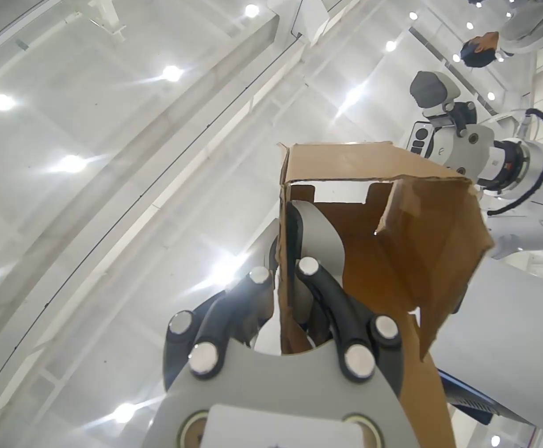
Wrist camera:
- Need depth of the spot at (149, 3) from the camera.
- Approx. 327cm
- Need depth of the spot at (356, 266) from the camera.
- Approx. 19cm
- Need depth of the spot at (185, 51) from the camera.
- Approx. 379cm
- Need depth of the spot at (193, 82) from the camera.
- Approx. 399cm
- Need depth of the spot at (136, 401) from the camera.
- Approx. 357cm
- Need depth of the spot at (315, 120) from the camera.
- Approx. 437cm
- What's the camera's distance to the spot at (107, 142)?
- Approx. 356cm
